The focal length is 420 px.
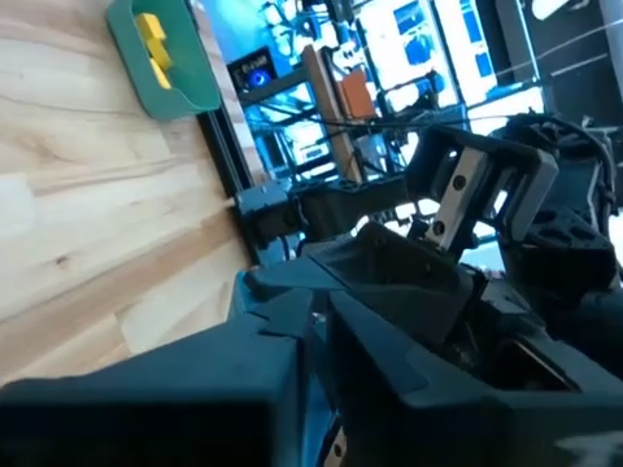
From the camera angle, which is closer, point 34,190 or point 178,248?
point 34,190

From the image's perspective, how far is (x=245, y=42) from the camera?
3.569 metres

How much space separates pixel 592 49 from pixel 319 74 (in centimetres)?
337.6

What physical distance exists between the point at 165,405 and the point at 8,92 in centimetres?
38.0

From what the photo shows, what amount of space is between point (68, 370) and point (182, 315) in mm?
153

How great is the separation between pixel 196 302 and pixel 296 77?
5.486ft

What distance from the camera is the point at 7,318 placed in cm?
26.1

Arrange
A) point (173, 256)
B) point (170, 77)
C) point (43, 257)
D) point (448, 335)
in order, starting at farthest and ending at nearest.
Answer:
point (170, 77) → point (173, 256) → point (43, 257) → point (448, 335)

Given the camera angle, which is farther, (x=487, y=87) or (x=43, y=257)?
(x=487, y=87)

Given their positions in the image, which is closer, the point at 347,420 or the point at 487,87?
the point at 347,420

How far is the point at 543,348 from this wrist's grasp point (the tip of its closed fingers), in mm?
104

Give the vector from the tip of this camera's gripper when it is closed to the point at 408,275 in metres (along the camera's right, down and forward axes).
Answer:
(0.037, -0.003, 0.063)

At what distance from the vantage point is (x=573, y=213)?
0.267 meters

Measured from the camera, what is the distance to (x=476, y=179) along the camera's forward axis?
0.571 ft

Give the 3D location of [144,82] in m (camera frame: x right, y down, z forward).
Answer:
(-0.191, -0.173, 0.467)

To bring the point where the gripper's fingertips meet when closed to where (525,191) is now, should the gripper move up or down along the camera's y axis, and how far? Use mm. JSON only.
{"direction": "up", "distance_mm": 35}

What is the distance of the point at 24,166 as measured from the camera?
1.006 ft

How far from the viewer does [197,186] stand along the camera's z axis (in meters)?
0.548

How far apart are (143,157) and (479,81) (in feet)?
14.466

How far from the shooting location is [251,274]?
0.154 meters

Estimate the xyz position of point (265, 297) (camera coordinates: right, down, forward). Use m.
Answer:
(-0.016, 0.022, 0.143)

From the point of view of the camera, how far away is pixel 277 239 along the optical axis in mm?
642

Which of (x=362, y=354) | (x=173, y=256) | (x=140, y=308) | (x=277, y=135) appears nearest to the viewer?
(x=362, y=354)

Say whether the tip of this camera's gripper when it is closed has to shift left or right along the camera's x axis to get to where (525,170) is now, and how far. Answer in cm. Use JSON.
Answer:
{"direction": "right", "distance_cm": 7.6}

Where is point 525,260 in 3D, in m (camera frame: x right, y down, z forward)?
(0.122, 0.015, 0.251)

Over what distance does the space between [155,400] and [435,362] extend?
4.9 centimetres

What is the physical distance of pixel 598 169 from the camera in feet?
1.139
